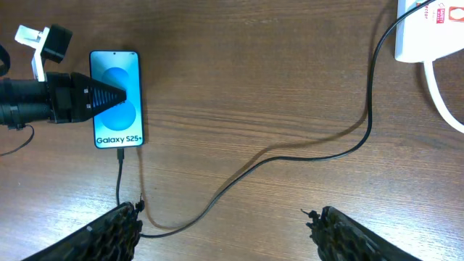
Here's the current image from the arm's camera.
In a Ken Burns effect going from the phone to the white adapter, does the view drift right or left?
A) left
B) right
B
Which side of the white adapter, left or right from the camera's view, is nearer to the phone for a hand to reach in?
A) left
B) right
A
